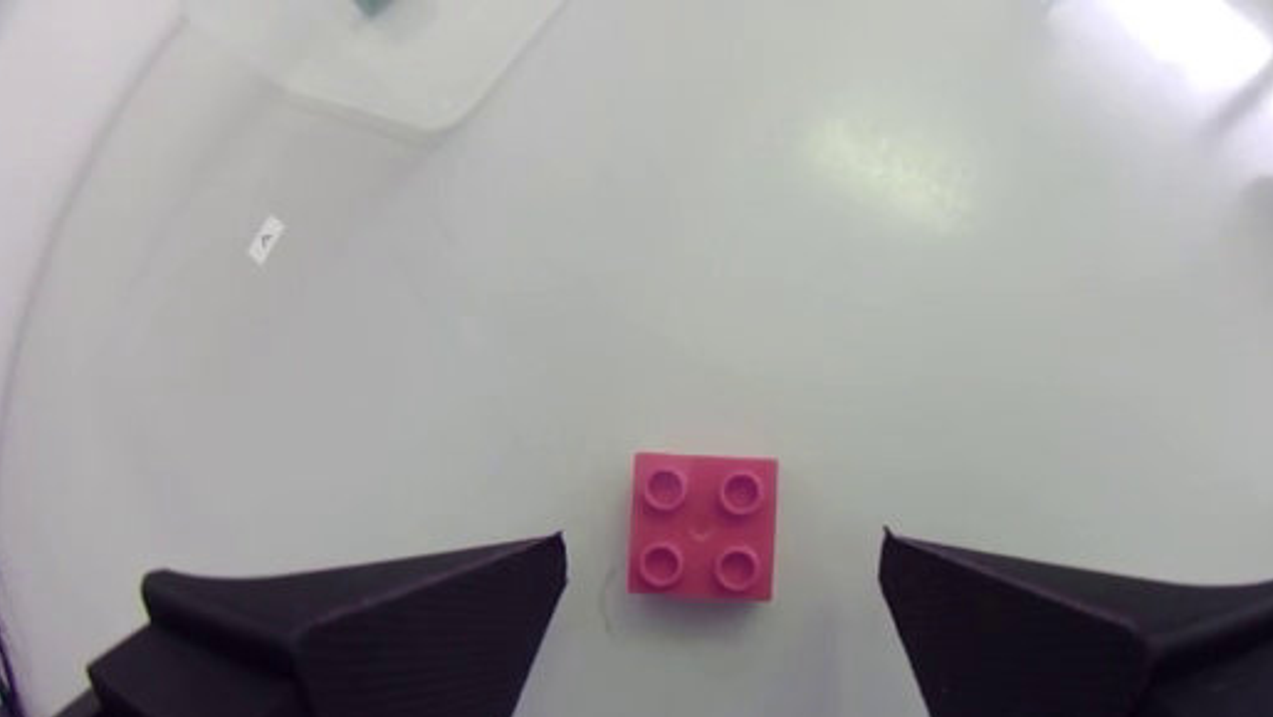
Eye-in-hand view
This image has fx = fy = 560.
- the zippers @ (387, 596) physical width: not visible
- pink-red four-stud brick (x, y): (705, 525)
